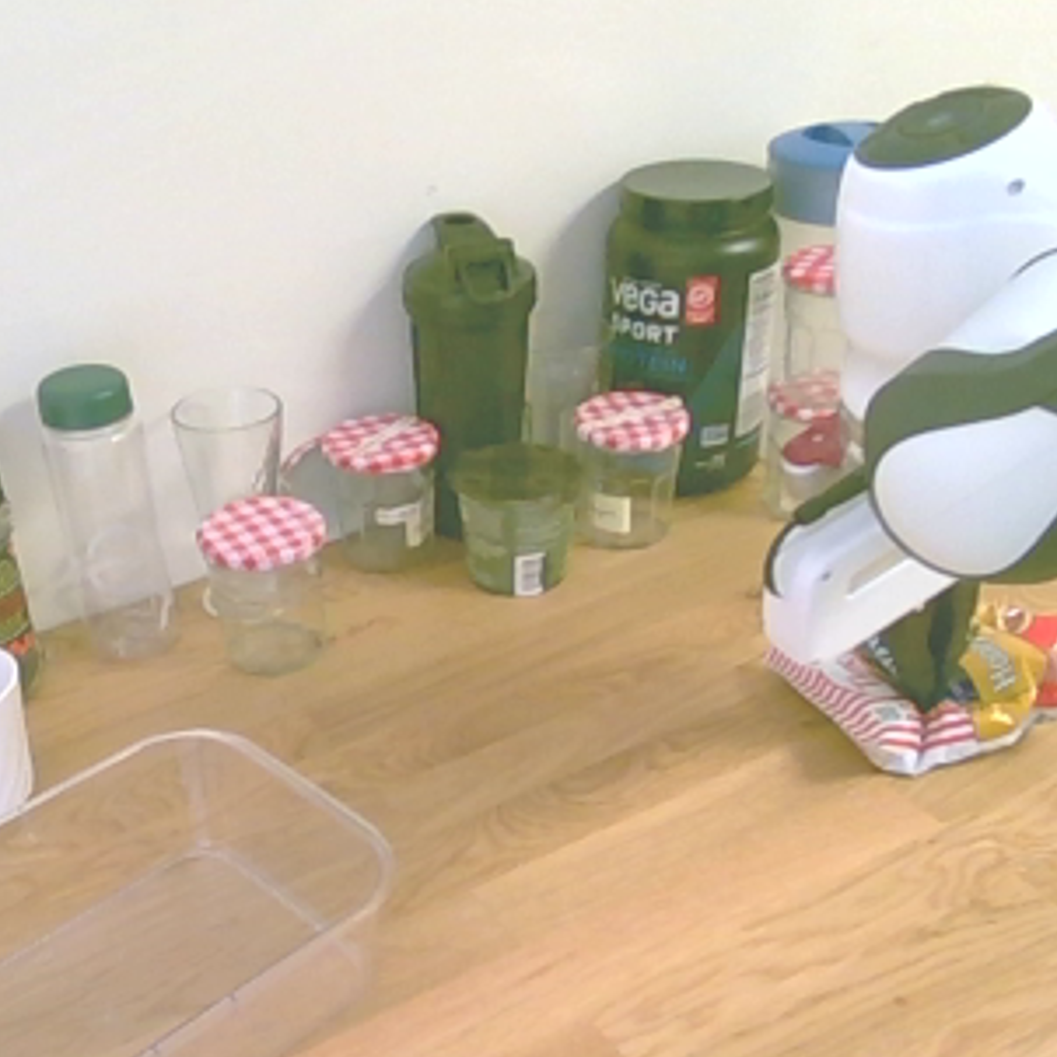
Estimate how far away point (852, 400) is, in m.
0.650
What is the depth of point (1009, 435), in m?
0.487
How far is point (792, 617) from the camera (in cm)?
69.4
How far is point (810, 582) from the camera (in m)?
0.674
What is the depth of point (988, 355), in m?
0.502
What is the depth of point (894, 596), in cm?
71.0
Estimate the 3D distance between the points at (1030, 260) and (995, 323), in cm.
6.0
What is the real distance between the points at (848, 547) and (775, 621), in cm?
5.6
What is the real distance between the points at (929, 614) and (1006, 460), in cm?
26.8
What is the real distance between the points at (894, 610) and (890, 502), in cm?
19.3
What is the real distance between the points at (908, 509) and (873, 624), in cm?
19.4
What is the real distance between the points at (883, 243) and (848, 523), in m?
0.144
